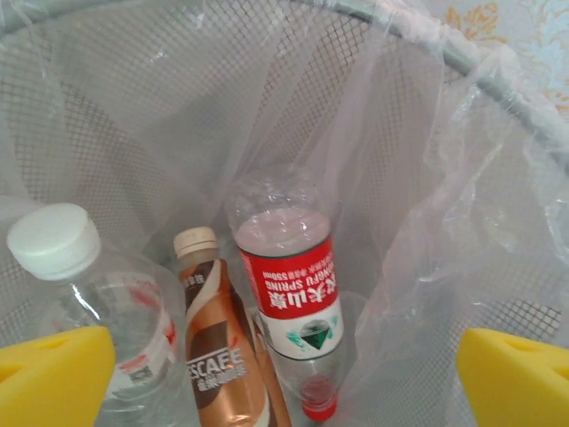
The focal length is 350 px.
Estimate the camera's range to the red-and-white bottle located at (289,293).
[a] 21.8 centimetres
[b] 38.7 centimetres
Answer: [a]
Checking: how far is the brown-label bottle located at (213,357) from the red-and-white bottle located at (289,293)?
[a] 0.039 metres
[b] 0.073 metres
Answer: [b]
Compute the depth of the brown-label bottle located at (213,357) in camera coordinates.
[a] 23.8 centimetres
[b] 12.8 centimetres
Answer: [a]
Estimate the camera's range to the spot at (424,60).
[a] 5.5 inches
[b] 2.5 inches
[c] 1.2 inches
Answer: [a]
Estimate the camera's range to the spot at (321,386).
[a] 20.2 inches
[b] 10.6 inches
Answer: [b]
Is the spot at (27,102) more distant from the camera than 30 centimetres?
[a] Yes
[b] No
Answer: [b]
